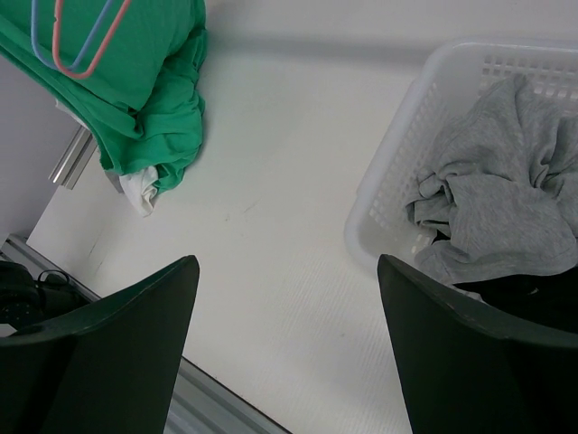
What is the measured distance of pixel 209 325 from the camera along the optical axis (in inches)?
19.31

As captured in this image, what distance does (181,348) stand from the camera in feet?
0.421

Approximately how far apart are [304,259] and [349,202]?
0.312 feet

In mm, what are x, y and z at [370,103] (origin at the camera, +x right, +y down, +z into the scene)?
(116, -171, 508)

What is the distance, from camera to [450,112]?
40.4 centimetres

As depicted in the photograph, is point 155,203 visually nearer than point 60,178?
Yes

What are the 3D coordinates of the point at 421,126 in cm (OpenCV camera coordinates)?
(14.1, -10.2, 37.6)

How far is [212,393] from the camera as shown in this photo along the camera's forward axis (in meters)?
0.453

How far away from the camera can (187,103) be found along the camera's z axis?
1.983 ft

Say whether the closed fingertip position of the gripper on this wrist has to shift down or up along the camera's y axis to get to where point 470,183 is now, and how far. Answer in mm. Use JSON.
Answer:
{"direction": "up", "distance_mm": 52}

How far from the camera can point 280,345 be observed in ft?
1.445

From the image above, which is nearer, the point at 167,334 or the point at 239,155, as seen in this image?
the point at 167,334

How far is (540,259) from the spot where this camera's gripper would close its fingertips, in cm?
21.8

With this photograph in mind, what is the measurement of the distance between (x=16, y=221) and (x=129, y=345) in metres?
0.885

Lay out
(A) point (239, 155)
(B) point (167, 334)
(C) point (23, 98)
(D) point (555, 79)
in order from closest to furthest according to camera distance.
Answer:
(B) point (167, 334)
(D) point (555, 79)
(A) point (239, 155)
(C) point (23, 98)

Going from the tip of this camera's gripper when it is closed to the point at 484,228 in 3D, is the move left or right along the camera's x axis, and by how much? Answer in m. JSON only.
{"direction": "right", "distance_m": 0.156}

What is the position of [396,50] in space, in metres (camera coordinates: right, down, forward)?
(0.158, -0.256, 0.522)

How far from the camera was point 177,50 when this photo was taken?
61.9 centimetres

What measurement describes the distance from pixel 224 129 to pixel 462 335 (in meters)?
0.585

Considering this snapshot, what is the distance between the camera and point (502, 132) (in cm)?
31.2

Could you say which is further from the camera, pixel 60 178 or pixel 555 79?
pixel 60 178

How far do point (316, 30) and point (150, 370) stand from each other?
63.2cm

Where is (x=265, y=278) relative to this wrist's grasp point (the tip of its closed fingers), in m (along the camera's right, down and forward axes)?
(-0.033, 0.059, 0.332)

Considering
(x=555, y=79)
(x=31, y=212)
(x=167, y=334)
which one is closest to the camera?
(x=167, y=334)

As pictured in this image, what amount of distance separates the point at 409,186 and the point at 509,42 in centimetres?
16.8

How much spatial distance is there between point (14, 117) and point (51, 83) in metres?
0.380

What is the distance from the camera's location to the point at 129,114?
548 mm
